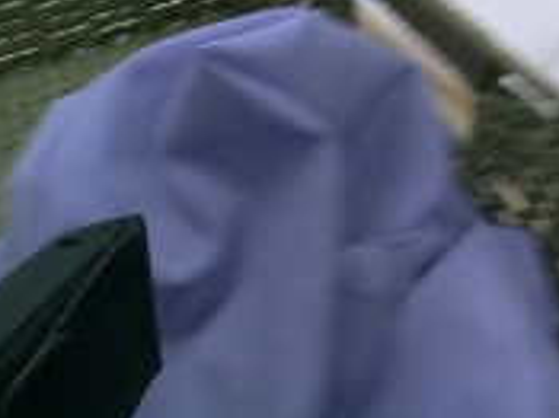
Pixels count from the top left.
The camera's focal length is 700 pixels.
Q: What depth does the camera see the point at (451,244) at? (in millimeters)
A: 208 mm
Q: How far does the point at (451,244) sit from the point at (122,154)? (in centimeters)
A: 10.1 cm
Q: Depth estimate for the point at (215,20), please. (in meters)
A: 0.411 m
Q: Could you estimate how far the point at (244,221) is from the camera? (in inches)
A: 6.6 in
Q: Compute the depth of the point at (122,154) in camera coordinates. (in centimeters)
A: 16.4 cm
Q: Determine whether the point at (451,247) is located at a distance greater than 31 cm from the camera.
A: no
